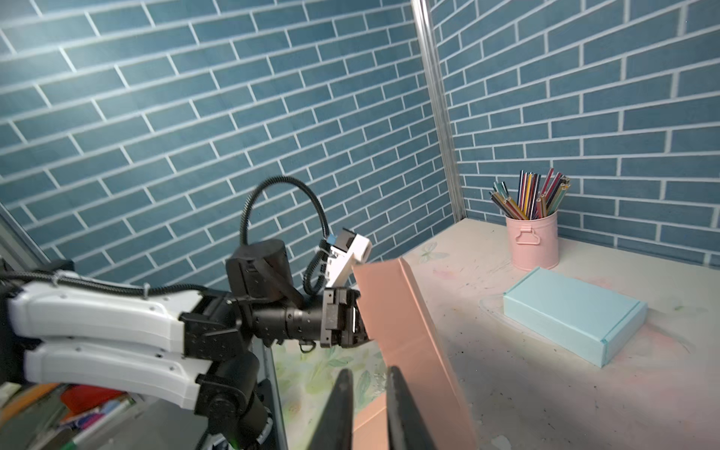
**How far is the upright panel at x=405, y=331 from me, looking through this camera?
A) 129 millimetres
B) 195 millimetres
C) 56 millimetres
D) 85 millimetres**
A

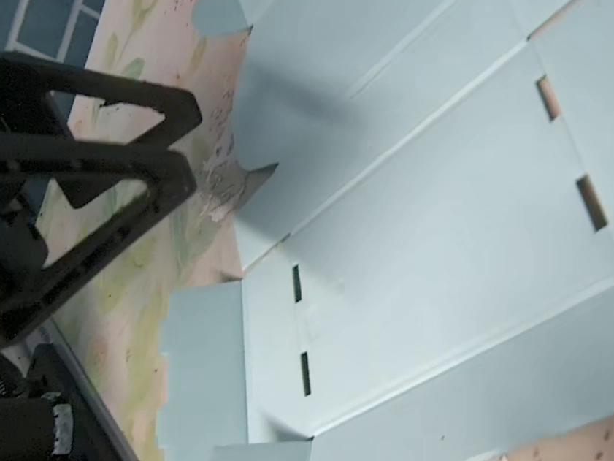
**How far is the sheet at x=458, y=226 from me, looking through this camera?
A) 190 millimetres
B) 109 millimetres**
A

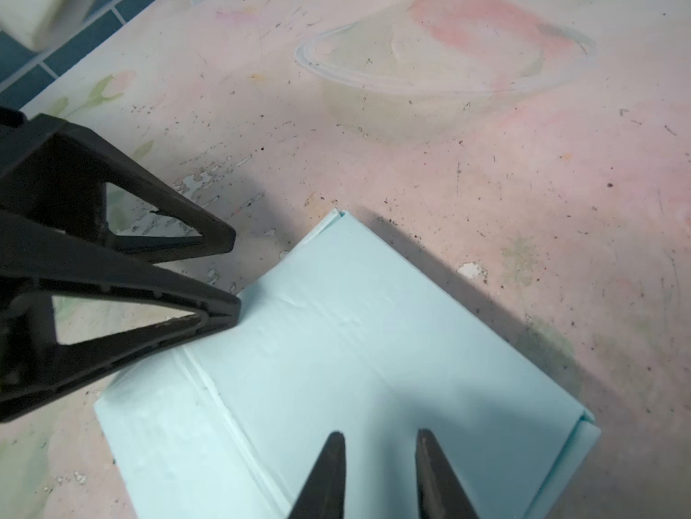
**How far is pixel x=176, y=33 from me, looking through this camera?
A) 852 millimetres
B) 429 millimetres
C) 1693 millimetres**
B

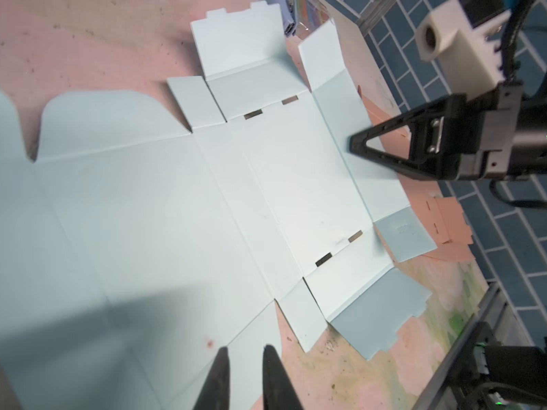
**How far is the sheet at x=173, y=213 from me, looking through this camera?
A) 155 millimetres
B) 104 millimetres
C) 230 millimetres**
A

